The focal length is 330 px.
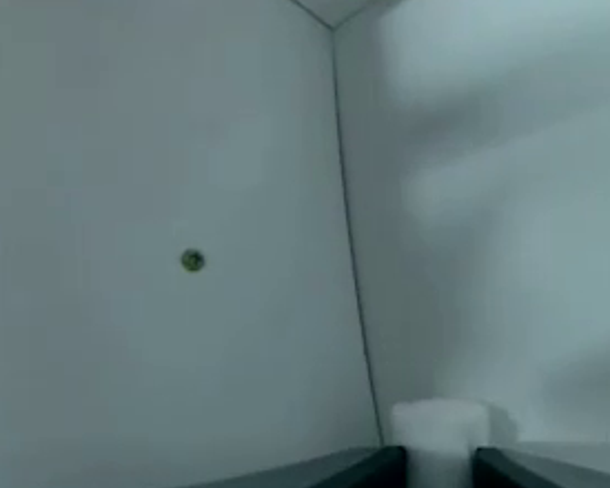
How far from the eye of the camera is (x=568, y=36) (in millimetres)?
89

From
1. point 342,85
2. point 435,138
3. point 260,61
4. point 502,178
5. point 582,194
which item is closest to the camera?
point 582,194

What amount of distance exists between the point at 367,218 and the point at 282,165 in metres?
0.043

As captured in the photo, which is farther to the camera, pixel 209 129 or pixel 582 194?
pixel 209 129

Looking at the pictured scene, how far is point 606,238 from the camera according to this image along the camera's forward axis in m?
0.074

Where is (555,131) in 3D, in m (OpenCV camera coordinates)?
(0.081, -0.042, 0.090)

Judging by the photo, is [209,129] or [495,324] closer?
[495,324]

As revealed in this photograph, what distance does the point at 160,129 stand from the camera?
117mm

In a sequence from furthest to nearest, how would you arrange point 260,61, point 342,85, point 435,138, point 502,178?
1. point 342,85
2. point 260,61
3. point 435,138
4. point 502,178

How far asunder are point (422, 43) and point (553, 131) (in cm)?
7.9

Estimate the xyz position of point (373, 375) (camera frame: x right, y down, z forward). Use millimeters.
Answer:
(27, 58, 138)

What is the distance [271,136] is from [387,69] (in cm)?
6.4

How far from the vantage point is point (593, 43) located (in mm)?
82

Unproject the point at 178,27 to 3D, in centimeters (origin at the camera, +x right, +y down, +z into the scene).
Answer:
(-5.4, -8.3, 12.8)

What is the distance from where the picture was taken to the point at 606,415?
0.213 ft

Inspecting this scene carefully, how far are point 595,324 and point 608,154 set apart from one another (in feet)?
0.189

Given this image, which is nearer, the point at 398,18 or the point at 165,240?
the point at 165,240

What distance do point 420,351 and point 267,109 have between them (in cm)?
11.9

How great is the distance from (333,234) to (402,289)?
0.132 ft

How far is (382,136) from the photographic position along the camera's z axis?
14.9 centimetres

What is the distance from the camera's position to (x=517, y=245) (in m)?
0.096

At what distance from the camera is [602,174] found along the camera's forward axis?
7.7cm

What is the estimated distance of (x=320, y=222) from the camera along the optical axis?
0.150m
